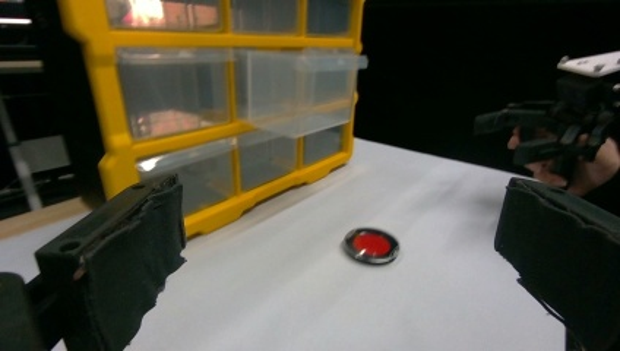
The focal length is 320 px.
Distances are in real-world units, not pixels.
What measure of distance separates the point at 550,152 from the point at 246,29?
35.4cm

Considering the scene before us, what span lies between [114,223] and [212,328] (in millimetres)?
218

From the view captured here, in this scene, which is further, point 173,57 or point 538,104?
point 538,104

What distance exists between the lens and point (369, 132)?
85.2 centimetres

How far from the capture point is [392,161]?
61.9 cm

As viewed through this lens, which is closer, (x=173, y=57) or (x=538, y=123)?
(x=173, y=57)

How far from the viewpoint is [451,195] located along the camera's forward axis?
0.488m

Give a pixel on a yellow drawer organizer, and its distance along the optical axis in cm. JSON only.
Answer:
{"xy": [221, 110], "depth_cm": 35.2}

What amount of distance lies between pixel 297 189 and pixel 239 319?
0.823ft

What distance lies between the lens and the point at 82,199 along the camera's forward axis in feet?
1.247

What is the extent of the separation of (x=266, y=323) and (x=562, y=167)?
37.7cm

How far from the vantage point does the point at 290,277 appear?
1.009 feet

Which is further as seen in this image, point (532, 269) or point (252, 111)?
point (252, 111)

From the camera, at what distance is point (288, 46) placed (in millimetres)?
401

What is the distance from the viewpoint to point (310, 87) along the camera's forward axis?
1.068ft

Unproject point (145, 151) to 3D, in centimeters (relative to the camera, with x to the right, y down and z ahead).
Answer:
(-15.0, -2.2, 29.0)

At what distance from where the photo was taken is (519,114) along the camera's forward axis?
39.5 cm

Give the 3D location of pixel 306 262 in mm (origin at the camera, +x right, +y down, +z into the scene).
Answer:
(-2, 91, 328)
